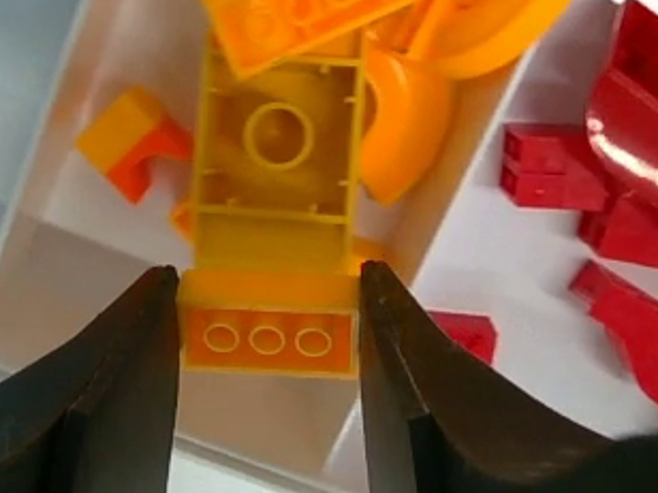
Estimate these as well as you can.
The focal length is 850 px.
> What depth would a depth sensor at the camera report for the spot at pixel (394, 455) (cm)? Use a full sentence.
The camera sees the spot at pixel (394, 455) at a depth of 9.5 cm.
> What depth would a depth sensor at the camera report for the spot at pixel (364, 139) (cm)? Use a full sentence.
The range from the camera to the spot at pixel (364, 139) is 18.2 cm.
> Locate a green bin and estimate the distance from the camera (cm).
I don't see the green bin anywhere in the frame.
